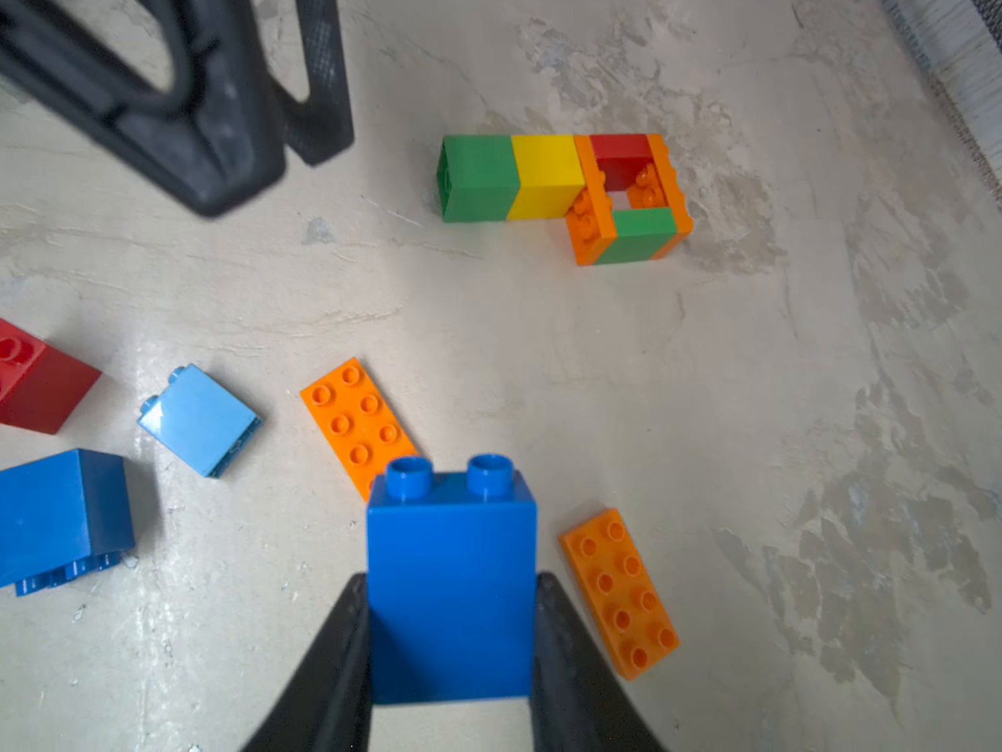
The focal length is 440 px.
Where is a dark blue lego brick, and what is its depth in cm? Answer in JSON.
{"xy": [452, 526], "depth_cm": 8.8}
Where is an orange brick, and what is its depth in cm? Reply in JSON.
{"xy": [631, 619], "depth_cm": 20.8}
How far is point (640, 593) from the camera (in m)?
0.211
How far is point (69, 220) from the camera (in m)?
0.227
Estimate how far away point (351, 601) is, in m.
0.084
